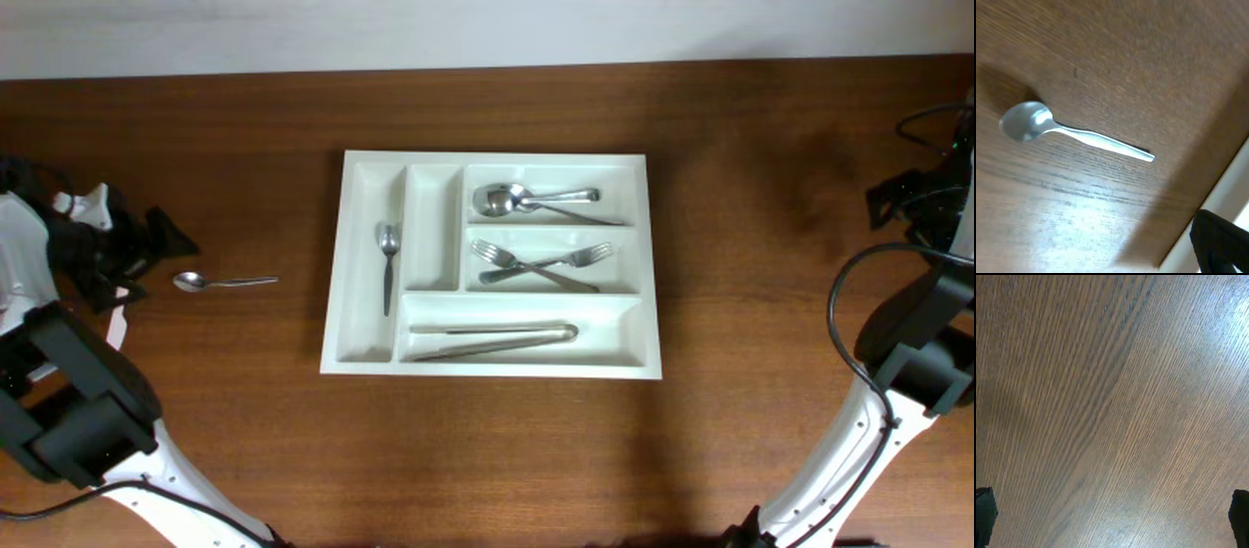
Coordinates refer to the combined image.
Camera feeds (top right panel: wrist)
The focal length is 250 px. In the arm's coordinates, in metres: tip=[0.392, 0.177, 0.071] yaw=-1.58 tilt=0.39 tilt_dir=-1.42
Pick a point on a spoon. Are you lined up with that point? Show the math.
Spoon: pixel (1028, 121)
Where the gripper would land: (1029, 143)
Gap right in the image ≈ 0.000 m
Gap up in the image ≈ 0.016 m
Image right, in the arm's axes = (cos(yaw), sin(yaw)) = (cos(-1.58), sin(-1.58)) = (-0.009, -1.000)
Image up, in the arm's axes = (-sin(yaw), cos(yaw)) = (1.000, -0.009)
Move = gap right × image right + gap up × image up = 0.000 × (-0.009, -1.000) + 0.016 × (1.000, -0.009) = (0.016, 0.000) m
Target = tip + move = (0.392, 0.177) + (0.016, 0.000) = (0.408, 0.177) m
Length of the move = √(0.016² + 0.000²) = 0.016 m
Lined up (within 0.02 m)? 0.016 < 0.02, so yes
